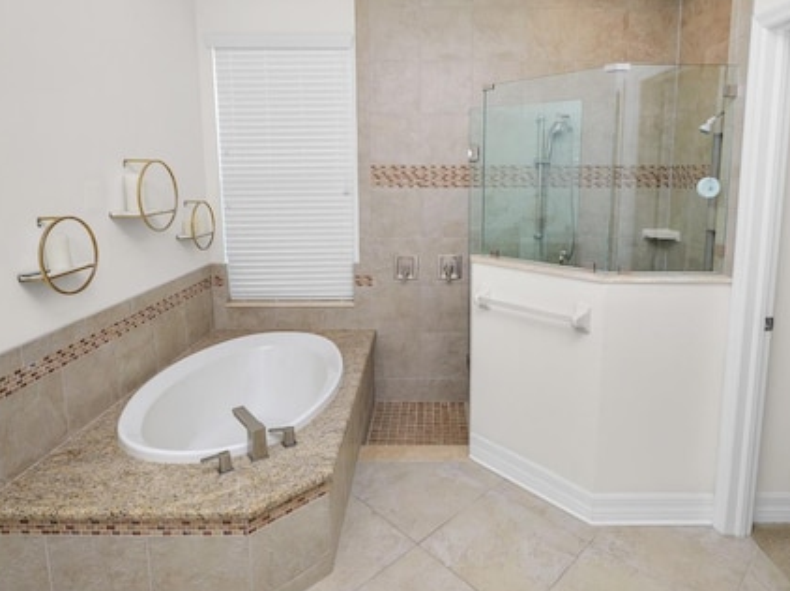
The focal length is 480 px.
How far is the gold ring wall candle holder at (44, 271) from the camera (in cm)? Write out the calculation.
Endpoints: (16, 276), (96, 275)
Physical size ≈ 28.5 cm
Apparent size = √((96 - 16)² + (276 - 275)²) = 80 px
Depth = focal length × physical size / apparent size = 480 × 28.5 / 80 = 171.0 cm
